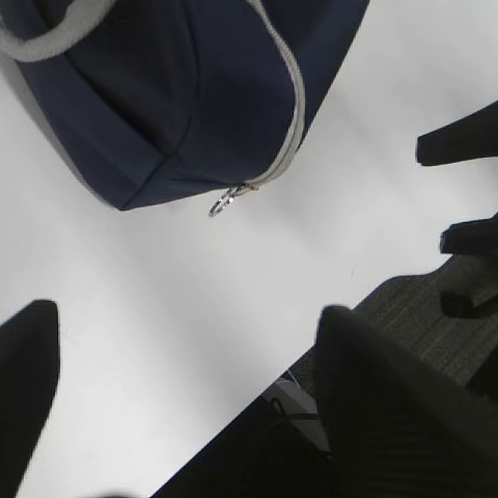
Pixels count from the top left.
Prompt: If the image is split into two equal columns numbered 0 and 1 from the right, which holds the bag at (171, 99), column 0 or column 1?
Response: Column 1.

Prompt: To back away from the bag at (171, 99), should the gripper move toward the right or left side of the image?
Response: Right.

